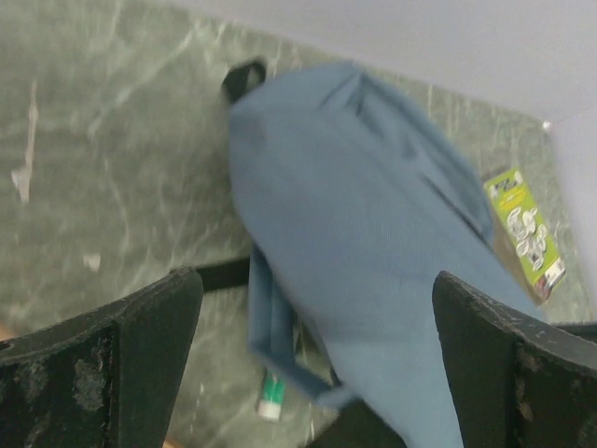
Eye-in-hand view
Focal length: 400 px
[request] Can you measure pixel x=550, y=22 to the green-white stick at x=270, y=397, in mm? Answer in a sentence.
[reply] The actual distance between pixel x=550, y=22 and the green-white stick at x=270, y=397 is close to 578 millimeters.
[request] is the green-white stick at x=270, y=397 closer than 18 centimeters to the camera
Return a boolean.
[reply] False
